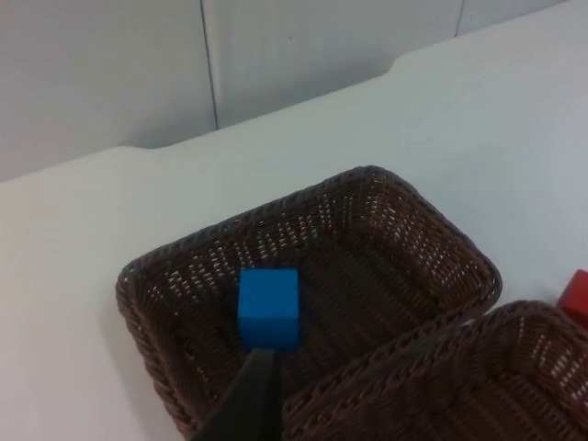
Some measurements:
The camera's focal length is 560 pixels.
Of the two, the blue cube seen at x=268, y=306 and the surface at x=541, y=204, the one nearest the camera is the blue cube seen at x=268, y=306.
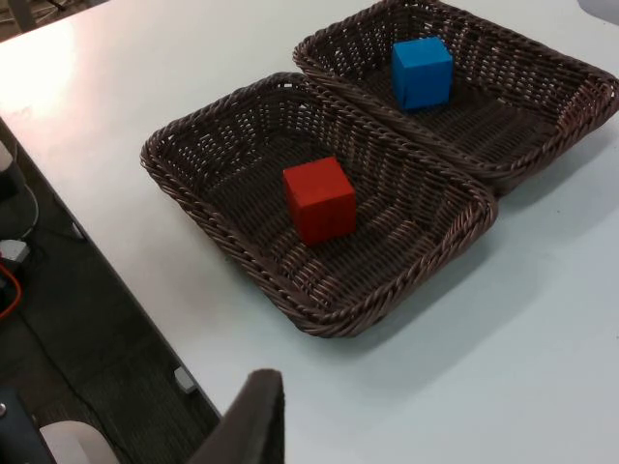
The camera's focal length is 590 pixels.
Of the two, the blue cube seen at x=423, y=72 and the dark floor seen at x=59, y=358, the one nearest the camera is the blue cube.
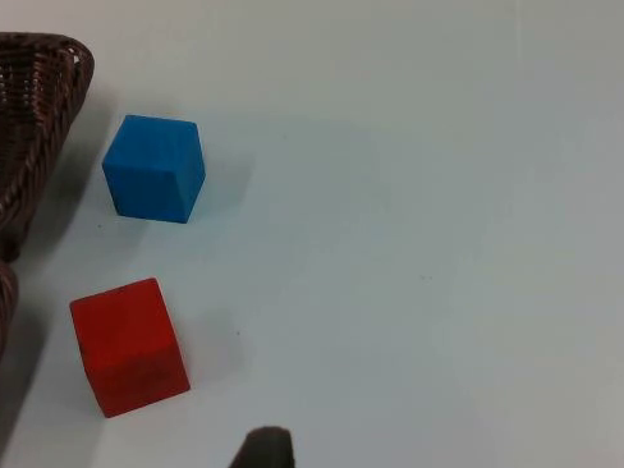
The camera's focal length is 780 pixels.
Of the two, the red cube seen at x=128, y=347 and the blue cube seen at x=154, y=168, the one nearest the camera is the red cube.
